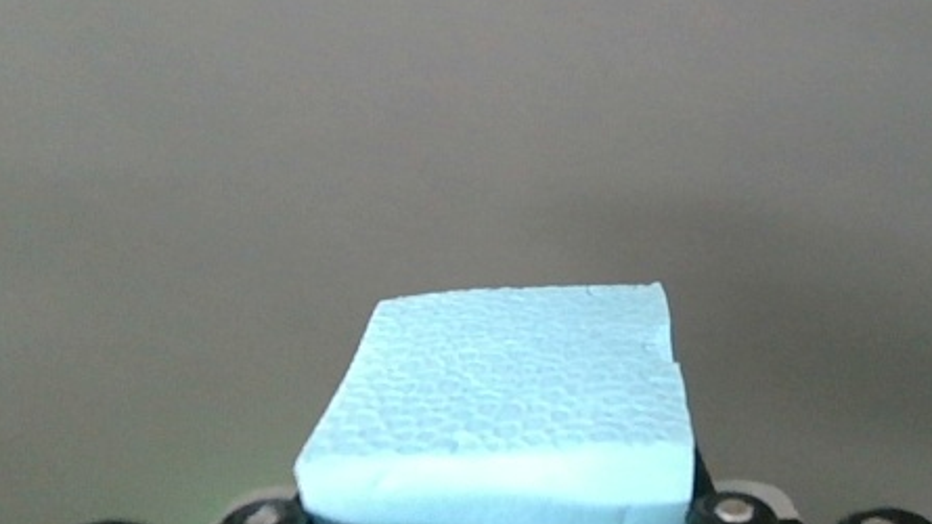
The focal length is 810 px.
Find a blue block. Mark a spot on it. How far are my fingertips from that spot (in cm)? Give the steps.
Where the fingertips would meet: pixel (523, 477), depth ≈ 16.4 cm
Blue block: pixel (495, 466), depth ≈ 10.9 cm
Ahead = object depth - fingertip depth = 10.9 - 16.4 = -5.5 cm
Right of the fingertips ≈ 0.0 cm
Down from the fingertips ≈ -2.2 cm
Distance = √(ahead² + right² + down²) = √((-5.5)² + 0.0² + (-2.2)²) = 5.9 cm
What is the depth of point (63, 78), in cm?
57.0
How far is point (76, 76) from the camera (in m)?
0.569
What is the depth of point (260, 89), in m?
0.567
